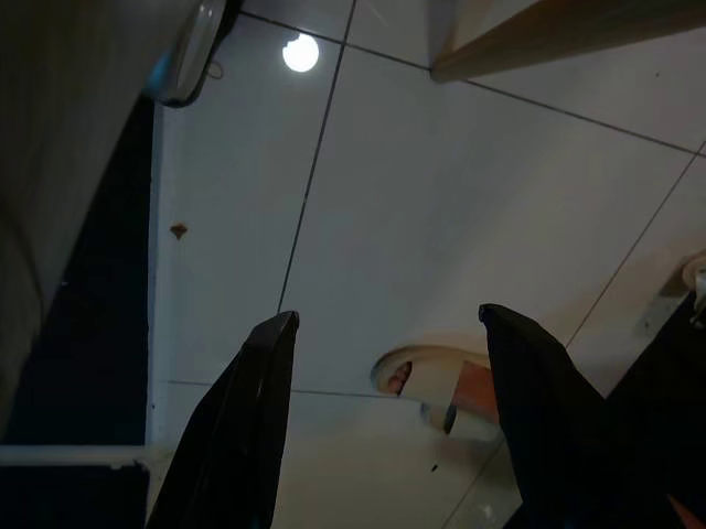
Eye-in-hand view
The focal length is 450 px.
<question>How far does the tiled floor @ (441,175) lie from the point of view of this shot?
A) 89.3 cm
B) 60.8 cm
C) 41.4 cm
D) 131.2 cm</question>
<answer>B)</answer>
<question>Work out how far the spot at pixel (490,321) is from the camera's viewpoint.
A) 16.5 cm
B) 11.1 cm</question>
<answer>B)</answer>
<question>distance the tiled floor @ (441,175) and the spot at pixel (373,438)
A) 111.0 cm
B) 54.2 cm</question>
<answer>B)</answer>
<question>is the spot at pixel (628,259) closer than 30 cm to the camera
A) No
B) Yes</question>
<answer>A)</answer>
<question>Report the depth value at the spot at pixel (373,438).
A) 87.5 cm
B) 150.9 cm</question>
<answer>A)</answer>
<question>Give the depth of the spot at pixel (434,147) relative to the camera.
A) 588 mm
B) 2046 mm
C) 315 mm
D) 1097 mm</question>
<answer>A)</answer>
